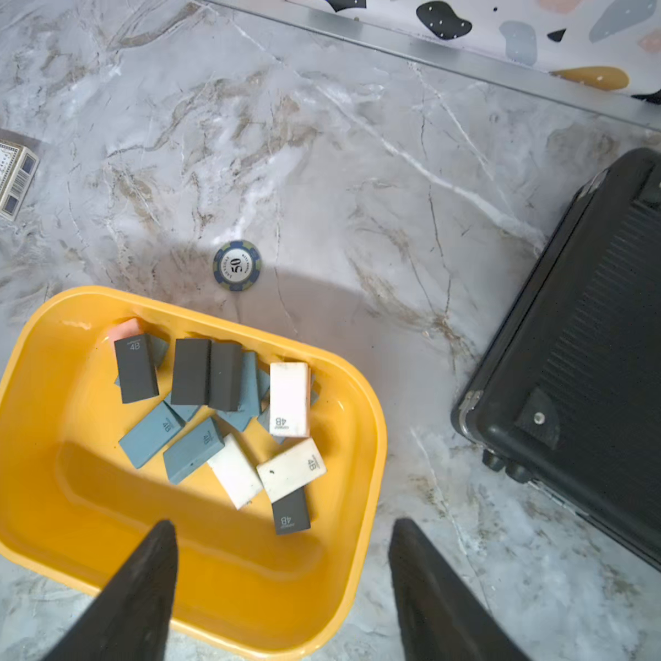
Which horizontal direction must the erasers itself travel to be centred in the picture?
right

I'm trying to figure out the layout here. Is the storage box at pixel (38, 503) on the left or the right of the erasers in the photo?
left

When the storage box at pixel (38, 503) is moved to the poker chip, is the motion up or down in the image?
up

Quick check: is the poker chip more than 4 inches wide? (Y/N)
N

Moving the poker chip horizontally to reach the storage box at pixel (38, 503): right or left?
left

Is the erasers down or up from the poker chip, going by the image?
down

